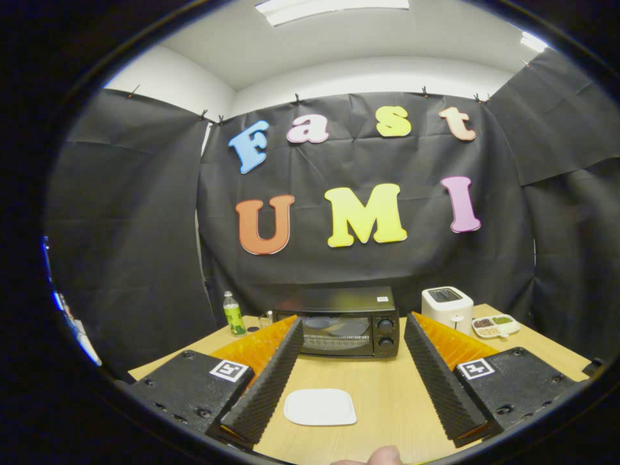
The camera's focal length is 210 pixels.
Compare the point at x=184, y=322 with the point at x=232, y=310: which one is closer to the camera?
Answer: the point at x=232, y=310
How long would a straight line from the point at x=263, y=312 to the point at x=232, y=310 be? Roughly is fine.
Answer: 29cm
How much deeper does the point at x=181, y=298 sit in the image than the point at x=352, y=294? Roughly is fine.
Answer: 29cm
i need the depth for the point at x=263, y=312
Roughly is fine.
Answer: 93cm
